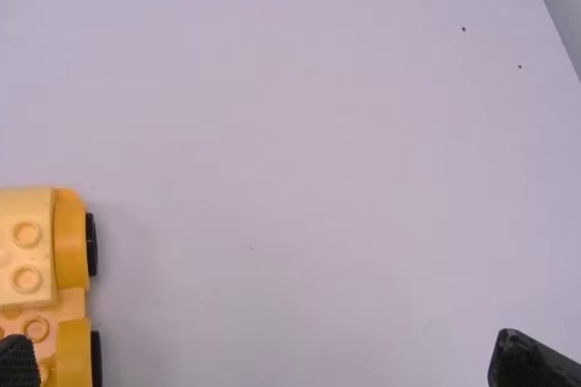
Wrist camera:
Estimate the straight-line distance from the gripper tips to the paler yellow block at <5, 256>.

0.113 metres

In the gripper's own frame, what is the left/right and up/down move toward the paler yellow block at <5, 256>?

0.090 metres to the left and 0.021 metres down

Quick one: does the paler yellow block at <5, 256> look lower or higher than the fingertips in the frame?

higher

